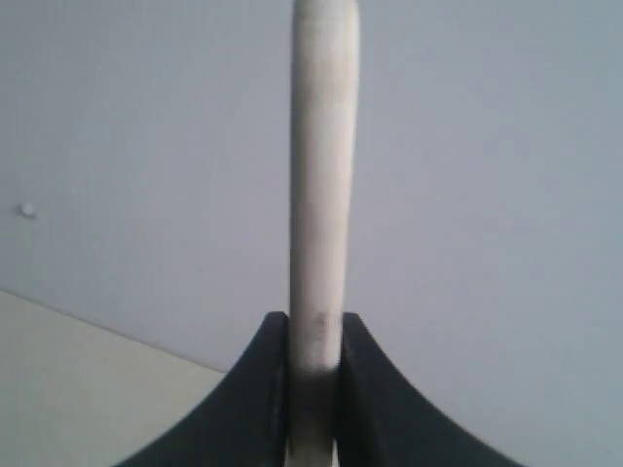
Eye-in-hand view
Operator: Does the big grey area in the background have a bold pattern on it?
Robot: No, it looks plain, without any bold pattern.
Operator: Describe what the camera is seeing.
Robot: A long, pale rod runs up the middle of the view, with dark gripper fingers around its lower part. Behind it is a large grey area, with a beige area at the lower left. A small whitish spot shows near the left edge.
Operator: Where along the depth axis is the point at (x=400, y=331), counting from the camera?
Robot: About 377mm.
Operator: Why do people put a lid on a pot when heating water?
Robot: A lid keeps the heat in, so the water boils faster.
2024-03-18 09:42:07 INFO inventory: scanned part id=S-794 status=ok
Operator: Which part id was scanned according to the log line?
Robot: S-794
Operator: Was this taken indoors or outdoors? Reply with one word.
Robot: Indoors
